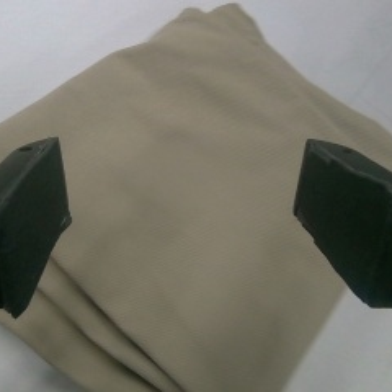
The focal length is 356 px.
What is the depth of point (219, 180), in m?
0.166
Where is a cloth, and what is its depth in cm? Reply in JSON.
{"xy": [195, 213], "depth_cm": 15.9}
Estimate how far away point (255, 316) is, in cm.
13.6
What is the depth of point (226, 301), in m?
0.139
